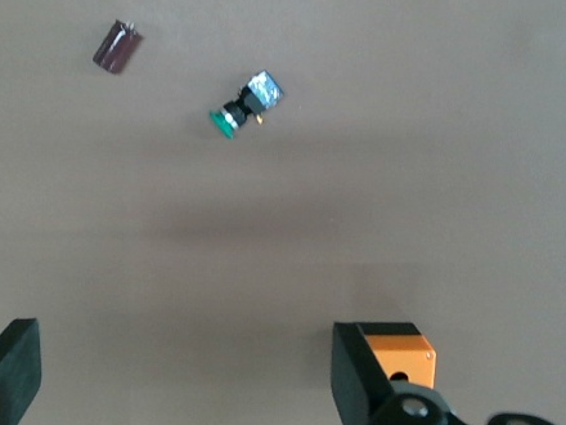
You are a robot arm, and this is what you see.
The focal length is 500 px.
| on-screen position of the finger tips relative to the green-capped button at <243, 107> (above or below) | below |
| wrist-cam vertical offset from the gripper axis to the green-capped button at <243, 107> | 2.5 inches up |
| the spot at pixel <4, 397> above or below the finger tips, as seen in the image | below |
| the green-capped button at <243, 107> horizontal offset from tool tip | 1.4 inches to the right |
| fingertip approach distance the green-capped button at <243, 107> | 15.1 inches |
